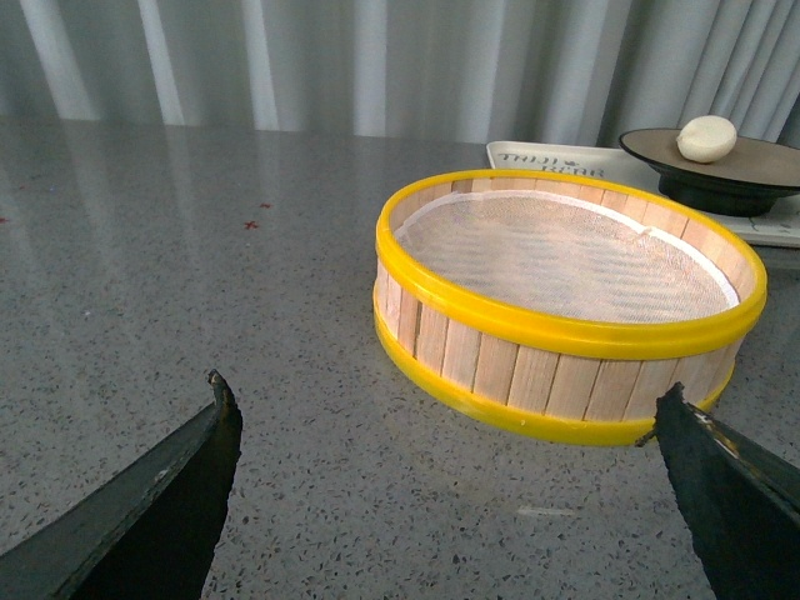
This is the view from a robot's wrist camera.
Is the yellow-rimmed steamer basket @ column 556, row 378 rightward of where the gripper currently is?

Yep

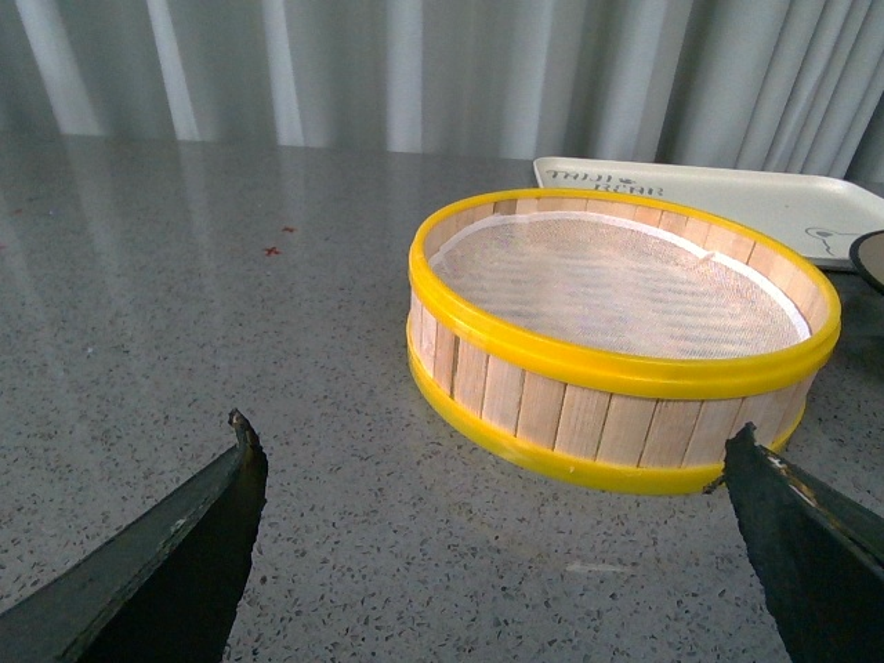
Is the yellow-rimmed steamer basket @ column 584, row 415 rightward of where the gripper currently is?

Yep

